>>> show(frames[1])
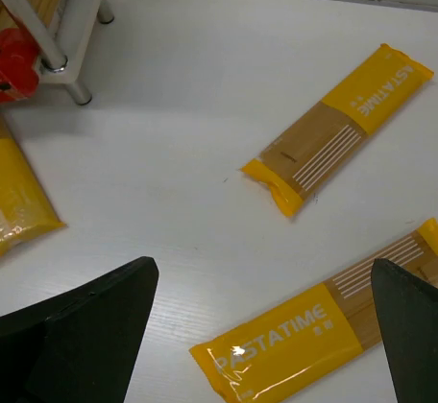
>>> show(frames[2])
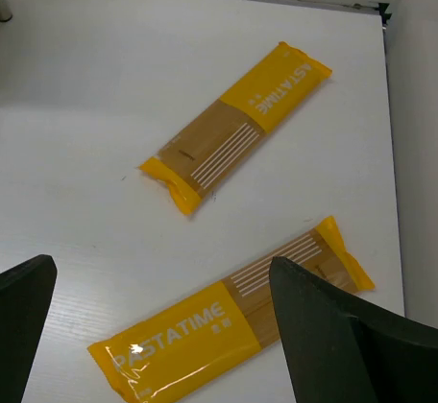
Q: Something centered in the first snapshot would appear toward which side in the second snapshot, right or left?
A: left
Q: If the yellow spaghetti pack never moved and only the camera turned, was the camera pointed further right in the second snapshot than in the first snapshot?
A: yes
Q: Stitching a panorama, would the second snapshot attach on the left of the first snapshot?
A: no
